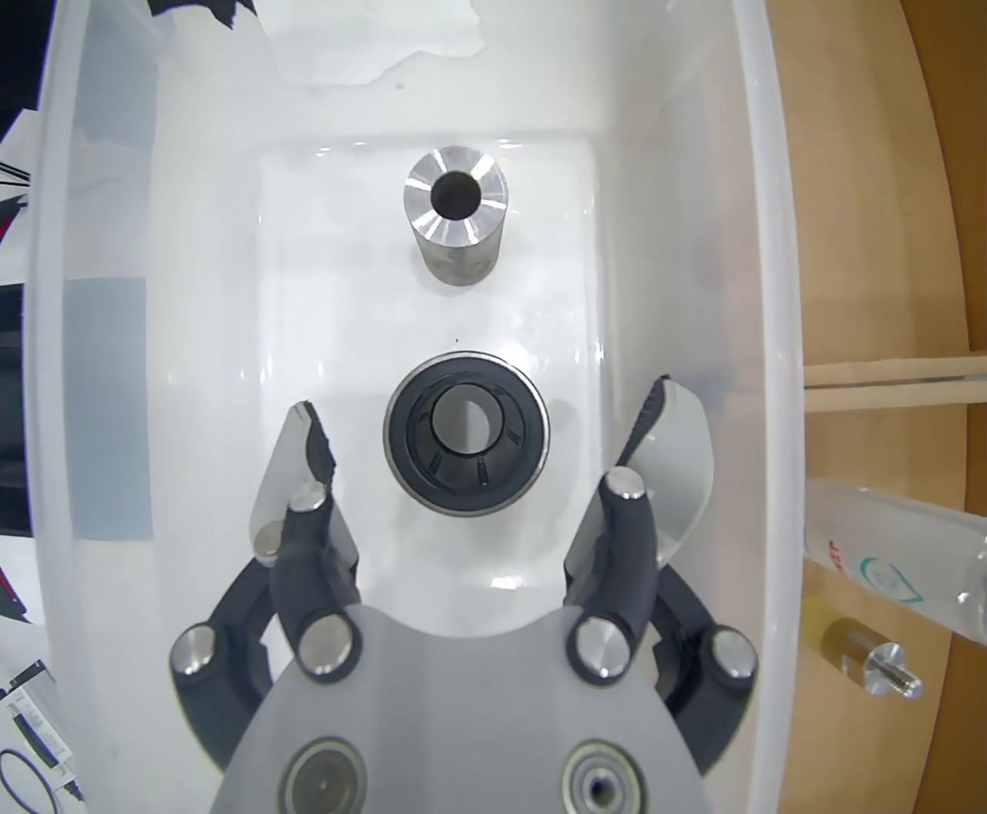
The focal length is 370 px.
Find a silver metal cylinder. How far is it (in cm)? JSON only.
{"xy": [456, 216], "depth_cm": 13.7}
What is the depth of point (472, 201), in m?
0.135
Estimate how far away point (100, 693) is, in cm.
18.0
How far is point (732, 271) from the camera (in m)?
0.098
